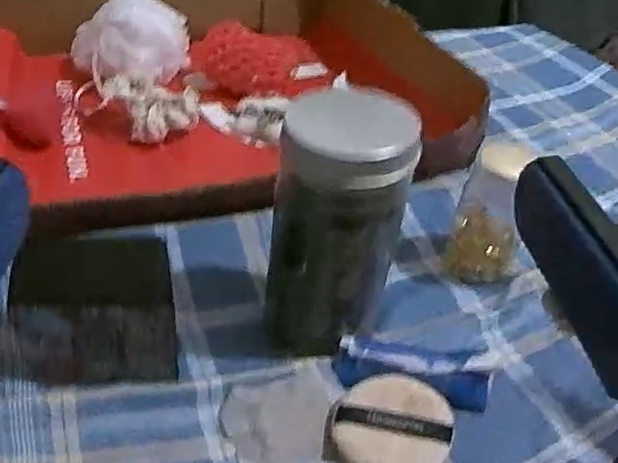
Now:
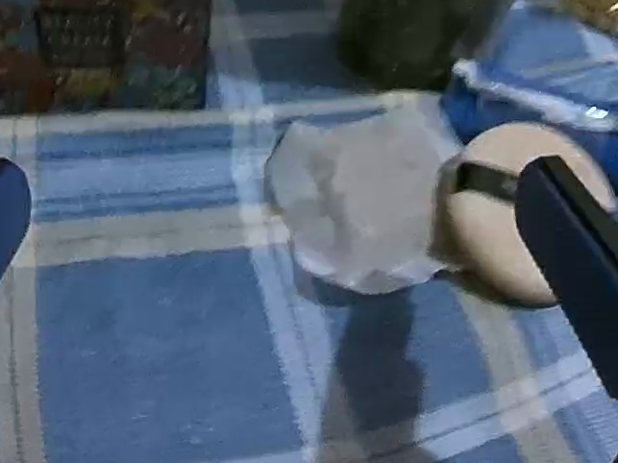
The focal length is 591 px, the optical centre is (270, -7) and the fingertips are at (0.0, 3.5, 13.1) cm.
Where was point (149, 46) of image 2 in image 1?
[140, 351]
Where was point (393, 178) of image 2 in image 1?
[298, 415]
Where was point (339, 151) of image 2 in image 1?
[263, 403]
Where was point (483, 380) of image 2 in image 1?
out of view
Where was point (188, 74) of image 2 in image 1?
[166, 363]
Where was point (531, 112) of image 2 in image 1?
[394, 367]
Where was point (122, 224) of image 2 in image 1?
[133, 449]
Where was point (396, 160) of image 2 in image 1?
[300, 404]
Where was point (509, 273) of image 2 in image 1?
out of view
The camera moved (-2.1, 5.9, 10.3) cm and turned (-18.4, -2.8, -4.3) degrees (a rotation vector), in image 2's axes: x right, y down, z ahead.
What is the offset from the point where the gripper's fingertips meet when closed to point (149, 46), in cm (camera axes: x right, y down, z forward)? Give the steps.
Same point in image 1: (140, 351)
Lens distortion: too large to triangulate
Depth ≈ 15.1 cm
Right of the camera = (x - centre x) × depth / focal length = (149 - 270) × 15.1 / 591 = -3.1 cm
Down from the camera = (y - centre y) × depth / focal length = (46 - (-7)) × 15.1 / 591 = 1.4 cm
From the fingertips = (right, down, depth) - fingertips = (-3.1, 1.4, 15.1) - (0.0, 3.5, 13.1) = (-3.1, -2.1, 2.0) cm
Between the fingers? no
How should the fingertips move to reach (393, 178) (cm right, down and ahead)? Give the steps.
Same point in image 1: (298, 415)
Lens distortion: too large to triangulate
Depth ≈ 15.0 cm
Right of the camera ≈ 3.3 cm
Down from the camera ≈ 4.9 cm
From the fingertips = (right, down, depth) - fingertips = (3.3, 4.9, 15.0) - (0.0, 3.5, 13.1) = (3.3, 1.4, 1.9) cm
Between the fingers? no
